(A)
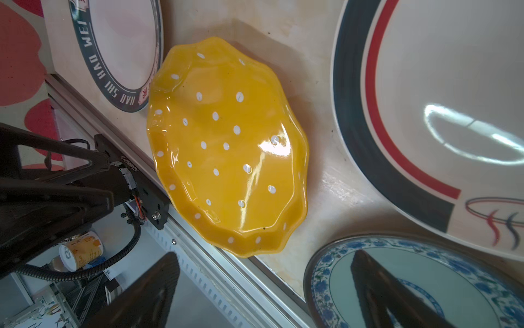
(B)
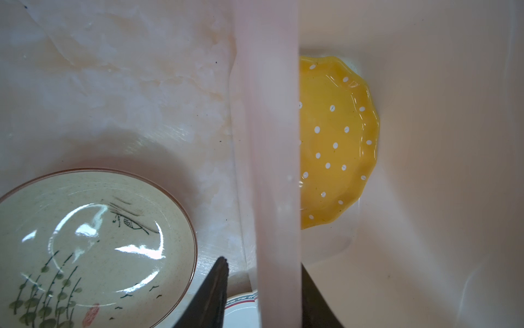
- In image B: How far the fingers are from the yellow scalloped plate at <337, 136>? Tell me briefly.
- 20.0 cm from the fingertips.
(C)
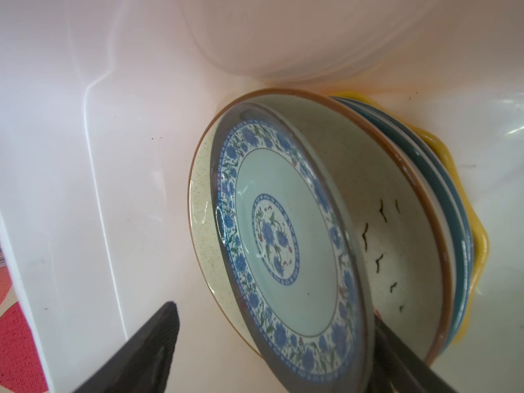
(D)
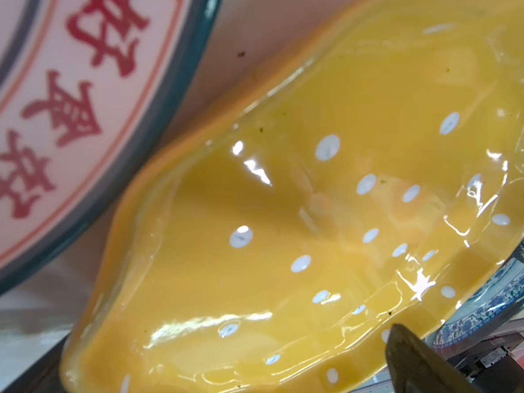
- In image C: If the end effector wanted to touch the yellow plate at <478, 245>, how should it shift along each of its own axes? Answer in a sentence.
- It's 10.8 cm to the right, 1.6 cm up and 2.2 cm forward.
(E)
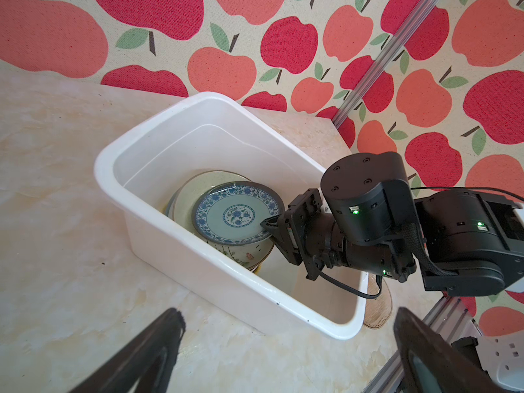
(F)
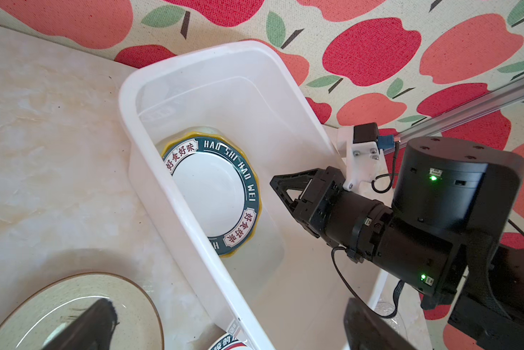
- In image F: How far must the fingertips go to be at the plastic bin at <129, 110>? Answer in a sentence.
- The gap is 17.6 cm.
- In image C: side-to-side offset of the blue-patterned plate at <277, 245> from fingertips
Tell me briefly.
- 1.1 cm to the right, roughly.
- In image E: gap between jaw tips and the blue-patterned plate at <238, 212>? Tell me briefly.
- Close to 28.5 cm.
